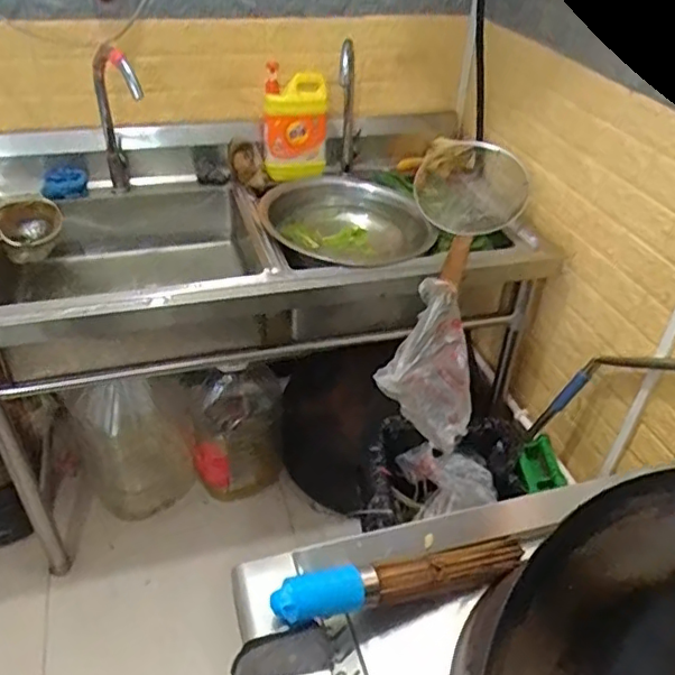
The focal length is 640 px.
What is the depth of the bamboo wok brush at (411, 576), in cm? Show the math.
Edges: (269, 605), (522, 556)
Actual size parallel to the image plane ≈ 28.3 cm
Size in the image = sqrt((522 - 269)^2 + (605 - 556)^2) = 258 px
Depth = focal length * actual size / size in the image = 640 * 28.3 / 258 = 70.2 cm
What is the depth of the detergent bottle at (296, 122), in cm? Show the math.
Edges: (298, 72), (293, 180)
Actual size parallel to the image plane ≈ 23.1 cm
Size in the image = sqrt((298 - 293)^2 + (180 - 72)^2) = 108 px
Depth = focal length * actual size / size in the image = 640 * 23.1 / 108 = 136.9 cm
